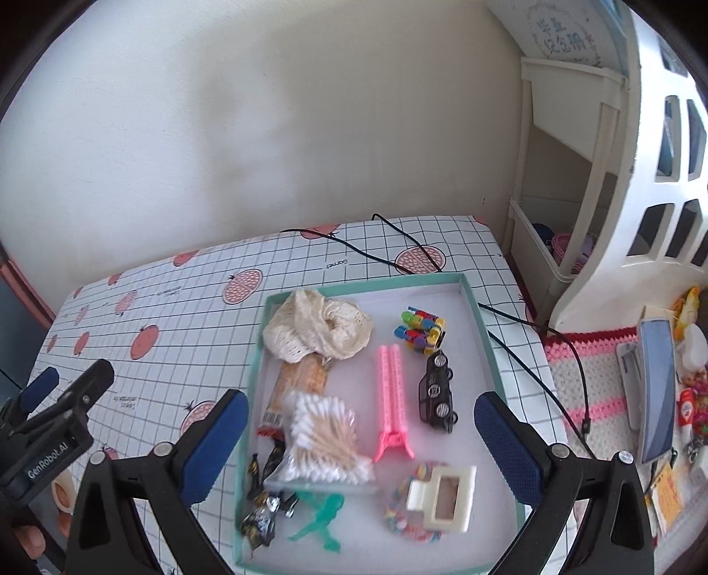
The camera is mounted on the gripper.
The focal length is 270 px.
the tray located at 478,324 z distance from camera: 25.5 cm.
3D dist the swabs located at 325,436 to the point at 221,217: 50.3 cm.
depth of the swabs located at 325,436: 18.8 cm.
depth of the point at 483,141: 35.9 cm.
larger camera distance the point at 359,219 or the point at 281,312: The point at 359,219.
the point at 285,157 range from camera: 40.8 cm.
